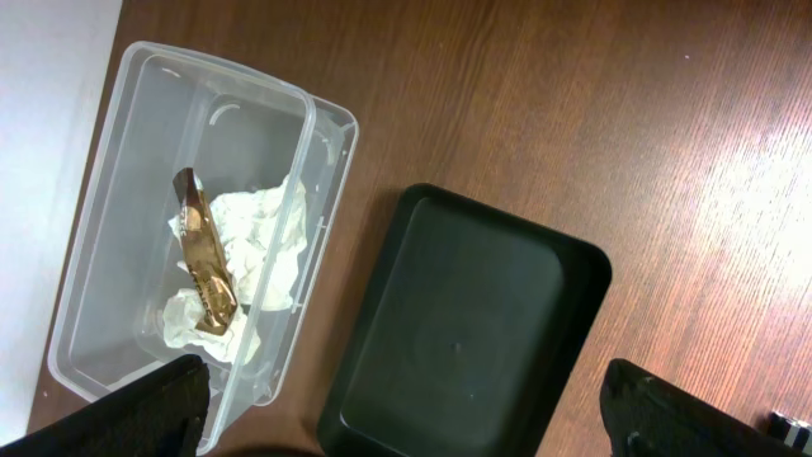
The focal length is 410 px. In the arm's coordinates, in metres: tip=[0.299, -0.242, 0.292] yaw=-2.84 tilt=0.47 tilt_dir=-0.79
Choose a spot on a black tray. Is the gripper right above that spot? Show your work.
Black tray: at (486, 290)
Where the gripper would land: (477, 261)
Offset right in the image ≈ 0.007 m
Offset up in the image ≈ -0.026 m
Image right, in the arm's axes = (cos(yaw), sin(yaw)) = (cos(-2.84), sin(-2.84)) = (-0.955, -0.297)
Image up, in the arm's axes = (-sin(yaw), cos(yaw)) = (0.297, -0.955)
Move = offset right × image right + offset up × image up = 0.007 × (-0.955, -0.297) + (-0.026) × (0.297, -0.955) = (-0.014, 0.023) m
Target = tip + move = (0.299, -0.242) + (-0.014, 0.023) = (0.285, -0.219) m
Distance to move = √((-0.014)² + 0.023²) = 0.027 m
Lined up (within 0.02 m)? 0.027 ≥ 0.02, so no
